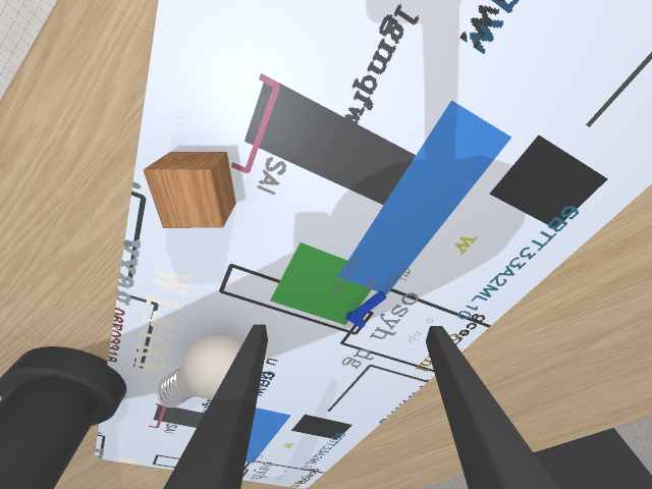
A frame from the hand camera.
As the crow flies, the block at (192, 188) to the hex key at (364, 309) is 14.3 cm.
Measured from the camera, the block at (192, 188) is 13.8 cm away.
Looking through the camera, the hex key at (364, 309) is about 21.8 cm away.
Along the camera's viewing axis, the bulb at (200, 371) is 20.0 cm out.
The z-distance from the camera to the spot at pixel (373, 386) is 28.5 cm.
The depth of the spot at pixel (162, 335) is 23.7 cm.
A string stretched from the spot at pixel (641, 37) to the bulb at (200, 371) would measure 30.4 cm.
